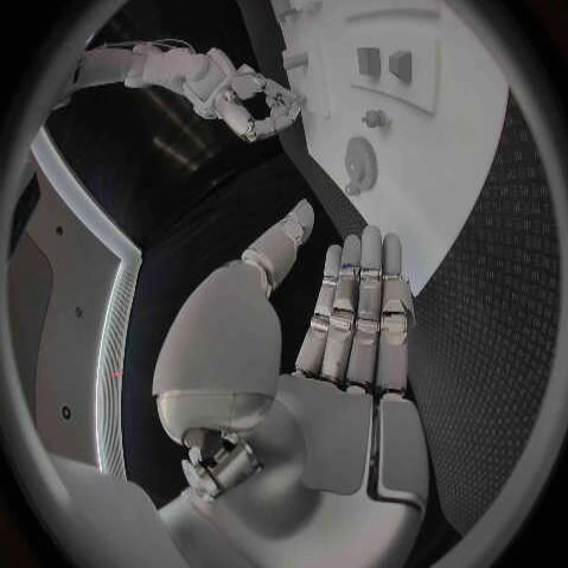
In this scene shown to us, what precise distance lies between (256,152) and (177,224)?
0.999 metres

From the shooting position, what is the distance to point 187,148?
101.4 cm

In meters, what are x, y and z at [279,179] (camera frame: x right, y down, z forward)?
(-0.044, -0.731, 1.287)

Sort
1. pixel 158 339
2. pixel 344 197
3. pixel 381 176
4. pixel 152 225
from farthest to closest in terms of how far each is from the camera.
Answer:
pixel 152 225 > pixel 158 339 > pixel 344 197 > pixel 381 176

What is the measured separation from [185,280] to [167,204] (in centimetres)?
75.9

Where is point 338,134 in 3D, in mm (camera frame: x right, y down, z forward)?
(89, -196, 209)

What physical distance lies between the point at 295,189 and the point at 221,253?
70.5cm

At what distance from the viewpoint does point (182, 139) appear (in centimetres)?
93.2

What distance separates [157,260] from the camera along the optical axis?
128.3 cm

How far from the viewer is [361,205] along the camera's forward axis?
0.792 feet

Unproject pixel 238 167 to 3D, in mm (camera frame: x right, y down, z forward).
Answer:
(-441, -905, 1366)

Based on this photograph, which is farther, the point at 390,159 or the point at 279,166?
the point at 279,166

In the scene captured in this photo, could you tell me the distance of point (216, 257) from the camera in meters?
1.082

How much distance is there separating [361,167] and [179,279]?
1.304m

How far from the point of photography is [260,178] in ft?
4.425

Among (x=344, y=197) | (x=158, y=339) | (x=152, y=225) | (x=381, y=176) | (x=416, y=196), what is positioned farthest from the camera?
(x=152, y=225)

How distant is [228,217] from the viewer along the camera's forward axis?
1.225 meters

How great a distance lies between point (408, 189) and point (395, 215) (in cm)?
4.1

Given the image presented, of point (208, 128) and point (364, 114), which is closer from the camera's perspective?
point (364, 114)

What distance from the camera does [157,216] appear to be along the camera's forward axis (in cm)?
127.9

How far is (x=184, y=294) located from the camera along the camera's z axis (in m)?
1.019

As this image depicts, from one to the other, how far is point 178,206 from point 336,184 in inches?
64.64

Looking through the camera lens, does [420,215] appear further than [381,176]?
No
